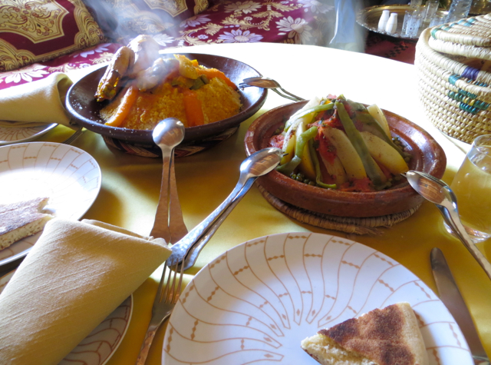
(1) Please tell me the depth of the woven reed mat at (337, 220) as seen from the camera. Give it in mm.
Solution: 488 mm.
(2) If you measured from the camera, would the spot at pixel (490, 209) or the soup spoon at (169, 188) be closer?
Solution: The spot at pixel (490, 209).
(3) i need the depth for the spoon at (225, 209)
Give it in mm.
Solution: 480 mm.
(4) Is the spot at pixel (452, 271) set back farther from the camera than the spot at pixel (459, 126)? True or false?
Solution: False.
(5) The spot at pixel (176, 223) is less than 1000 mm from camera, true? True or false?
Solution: True.
